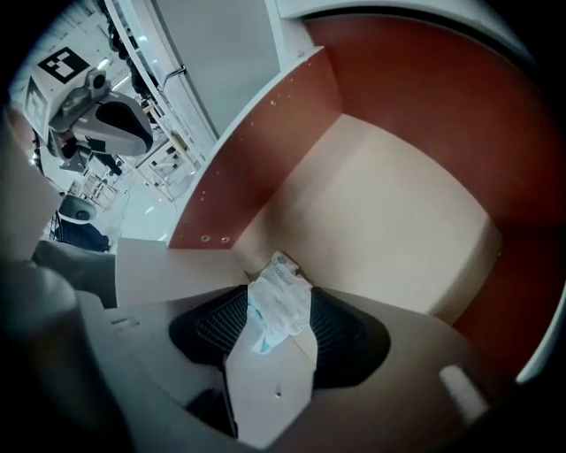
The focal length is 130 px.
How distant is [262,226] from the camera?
18.5cm

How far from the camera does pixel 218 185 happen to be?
124mm

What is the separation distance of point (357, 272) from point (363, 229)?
4.3 centimetres

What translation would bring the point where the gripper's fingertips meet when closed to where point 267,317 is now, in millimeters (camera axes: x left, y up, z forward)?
(10, -53, 27)

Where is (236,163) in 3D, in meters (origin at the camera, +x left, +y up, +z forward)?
(0.045, 0.060, 0.120)

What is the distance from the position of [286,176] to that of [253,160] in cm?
5.9

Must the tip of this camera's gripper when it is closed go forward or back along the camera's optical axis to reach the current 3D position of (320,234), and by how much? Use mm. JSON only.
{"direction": "forward", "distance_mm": 40}

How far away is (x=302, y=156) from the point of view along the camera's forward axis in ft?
0.546

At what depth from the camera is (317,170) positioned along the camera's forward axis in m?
0.160

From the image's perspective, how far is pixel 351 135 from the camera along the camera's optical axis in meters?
0.143

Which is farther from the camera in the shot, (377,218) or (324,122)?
(324,122)

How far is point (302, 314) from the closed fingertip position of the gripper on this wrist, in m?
0.051

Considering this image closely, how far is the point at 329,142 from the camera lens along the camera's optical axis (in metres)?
0.155

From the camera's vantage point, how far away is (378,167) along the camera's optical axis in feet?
0.414

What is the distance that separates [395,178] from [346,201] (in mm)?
62

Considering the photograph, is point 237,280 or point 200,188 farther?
point 237,280

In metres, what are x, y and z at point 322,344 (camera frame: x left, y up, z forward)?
(-0.027, -0.081, 0.070)

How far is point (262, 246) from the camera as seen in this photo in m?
0.180

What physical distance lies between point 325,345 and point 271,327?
0.077m

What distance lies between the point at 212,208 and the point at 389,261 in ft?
0.622

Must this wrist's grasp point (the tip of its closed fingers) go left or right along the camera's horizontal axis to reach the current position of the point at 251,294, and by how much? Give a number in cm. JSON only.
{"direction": "left", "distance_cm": 2.8}

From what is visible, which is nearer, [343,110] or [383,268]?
[383,268]

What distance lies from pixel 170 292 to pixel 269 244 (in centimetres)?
12.3

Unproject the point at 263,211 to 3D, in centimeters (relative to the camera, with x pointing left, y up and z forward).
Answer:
(2.7, 1.9, 18.8)

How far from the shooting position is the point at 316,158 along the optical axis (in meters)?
0.162
